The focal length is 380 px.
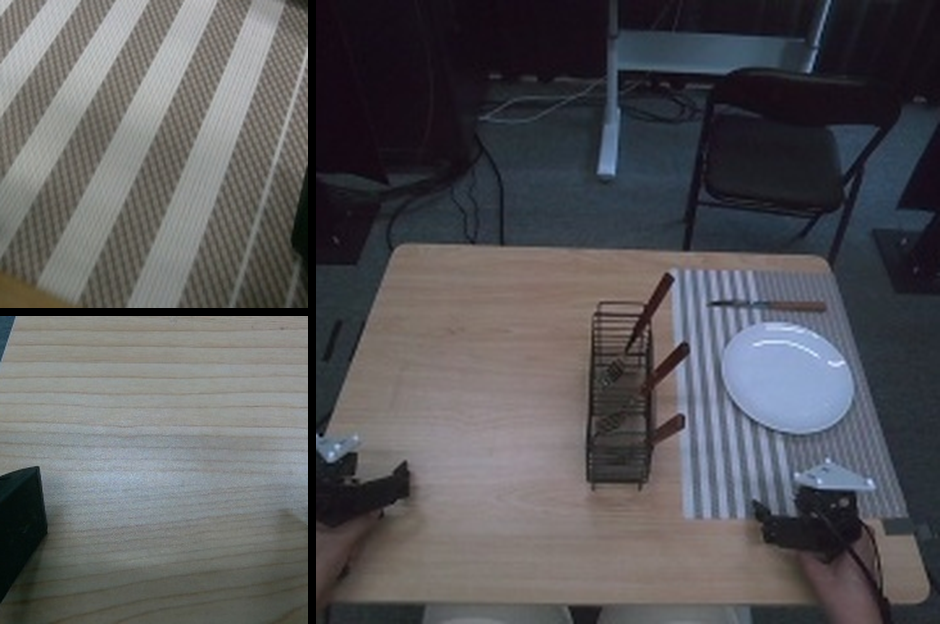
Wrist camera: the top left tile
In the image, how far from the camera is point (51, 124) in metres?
0.115

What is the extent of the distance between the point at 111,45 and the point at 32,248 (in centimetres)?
7.3

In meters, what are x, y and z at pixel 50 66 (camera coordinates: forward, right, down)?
(0.124, -0.035, -0.029)

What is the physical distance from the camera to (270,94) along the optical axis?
129mm

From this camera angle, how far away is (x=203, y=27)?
13.9 centimetres

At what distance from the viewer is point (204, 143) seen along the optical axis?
11.8 cm

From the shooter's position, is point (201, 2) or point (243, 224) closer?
point (243, 224)

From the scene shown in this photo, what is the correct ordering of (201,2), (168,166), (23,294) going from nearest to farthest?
(23,294)
(168,166)
(201,2)

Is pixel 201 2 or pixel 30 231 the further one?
pixel 201 2

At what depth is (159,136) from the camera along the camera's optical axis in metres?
0.117

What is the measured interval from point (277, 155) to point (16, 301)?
84 millimetres

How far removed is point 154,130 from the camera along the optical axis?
0.386 ft

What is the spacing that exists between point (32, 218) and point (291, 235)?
70 mm

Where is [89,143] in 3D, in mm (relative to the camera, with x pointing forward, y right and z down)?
(113, -20, -3)

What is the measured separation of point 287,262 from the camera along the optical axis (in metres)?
0.105

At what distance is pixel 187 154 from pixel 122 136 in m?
0.020

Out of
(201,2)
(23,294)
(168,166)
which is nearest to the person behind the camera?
(23,294)

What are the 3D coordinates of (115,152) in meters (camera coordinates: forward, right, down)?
(0.113, -0.012, 0.000)

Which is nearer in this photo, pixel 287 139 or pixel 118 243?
pixel 118 243

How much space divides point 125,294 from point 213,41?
0.089 meters

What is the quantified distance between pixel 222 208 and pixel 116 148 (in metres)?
0.034

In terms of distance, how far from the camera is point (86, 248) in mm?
99

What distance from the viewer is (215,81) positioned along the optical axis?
129mm
